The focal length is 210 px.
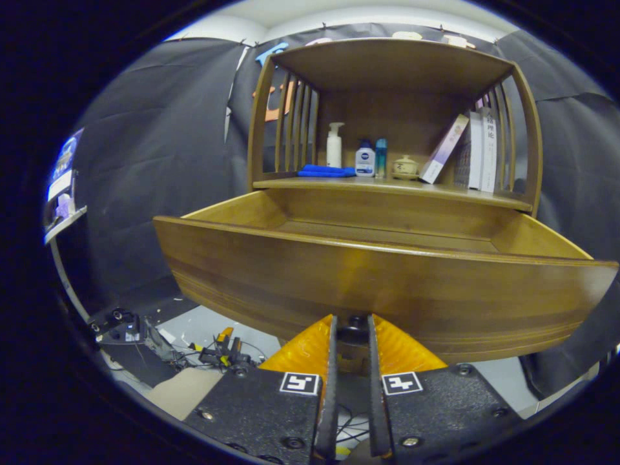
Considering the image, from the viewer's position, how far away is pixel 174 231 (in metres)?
0.20

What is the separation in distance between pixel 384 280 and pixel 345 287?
2.8 centimetres

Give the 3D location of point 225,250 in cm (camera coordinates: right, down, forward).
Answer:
(-7.6, 1.7, 17.3)

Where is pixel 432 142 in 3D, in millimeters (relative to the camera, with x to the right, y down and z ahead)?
(366, -333, 511)

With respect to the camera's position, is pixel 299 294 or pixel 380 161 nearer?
pixel 299 294

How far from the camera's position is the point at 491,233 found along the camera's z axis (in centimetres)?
31.9

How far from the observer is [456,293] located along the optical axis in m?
0.11

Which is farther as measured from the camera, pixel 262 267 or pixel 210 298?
pixel 210 298

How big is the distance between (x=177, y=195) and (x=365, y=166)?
955 millimetres

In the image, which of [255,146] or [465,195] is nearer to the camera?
[465,195]

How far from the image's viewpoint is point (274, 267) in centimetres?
15.6

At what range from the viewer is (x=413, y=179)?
1.720 ft

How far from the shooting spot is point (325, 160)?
68.0 centimetres

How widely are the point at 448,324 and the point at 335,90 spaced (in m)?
0.77

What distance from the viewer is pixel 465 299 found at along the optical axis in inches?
4.15

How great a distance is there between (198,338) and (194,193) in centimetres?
85.4

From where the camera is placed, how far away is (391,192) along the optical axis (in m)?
0.32

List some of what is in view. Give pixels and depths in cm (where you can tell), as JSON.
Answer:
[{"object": "wooden drawer", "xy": [385, 283], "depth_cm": 12.4}, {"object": "white pump bottle", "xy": [334, 145], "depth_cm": 57.6}, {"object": "folded blue cloth", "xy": [325, 171], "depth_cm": 54.4}, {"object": "small white-and-blue bottle", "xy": [365, 159], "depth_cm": 58.2}, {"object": "screen", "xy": [62, 187]}, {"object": "small lidded pot", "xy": [405, 168], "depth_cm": 51.3}]
